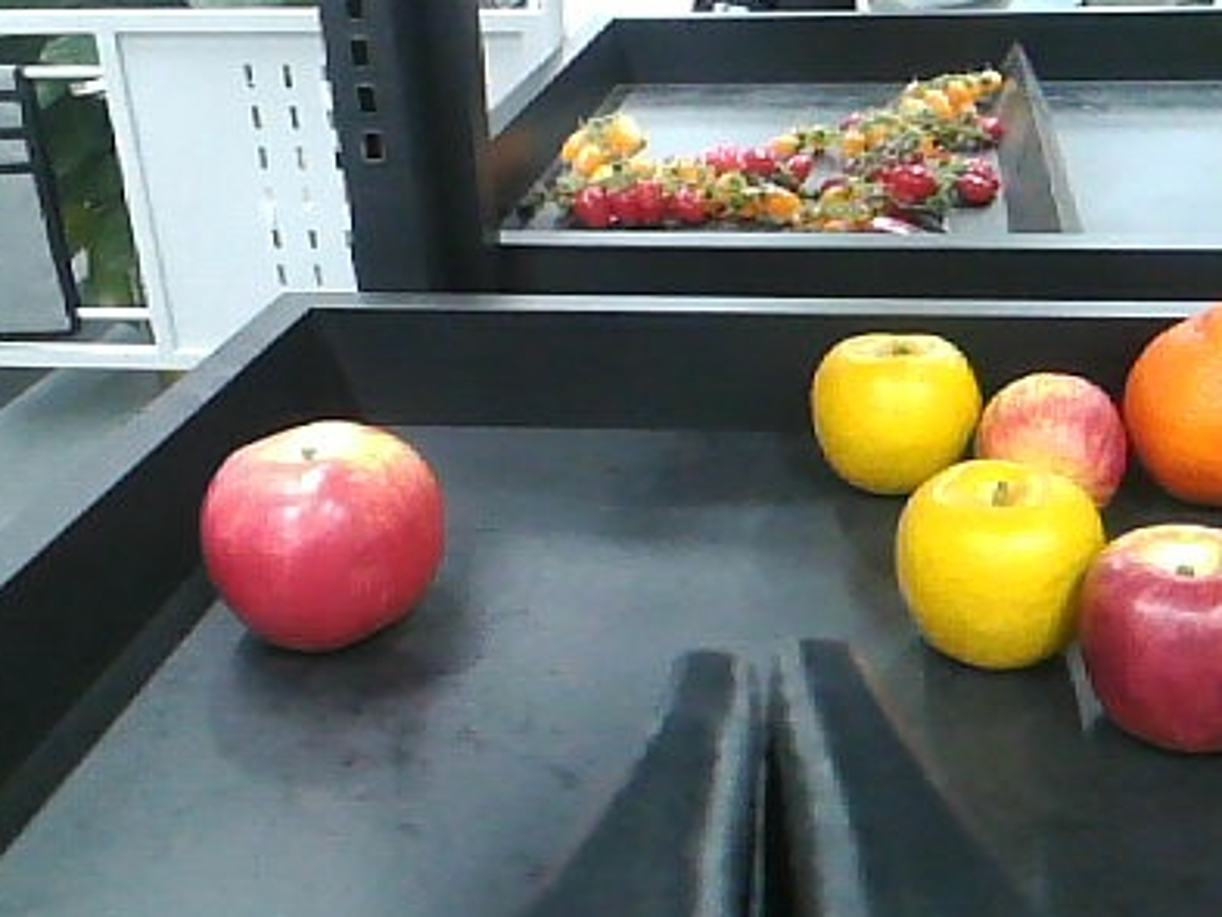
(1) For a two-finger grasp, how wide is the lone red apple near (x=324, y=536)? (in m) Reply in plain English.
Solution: To fit around the lone red apple near (x=324, y=536), the fingers should spread 0.096 m.
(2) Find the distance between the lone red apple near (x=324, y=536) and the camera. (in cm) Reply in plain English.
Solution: The distance from the camera to the lone red apple near (x=324, y=536) is 60.5 cm.
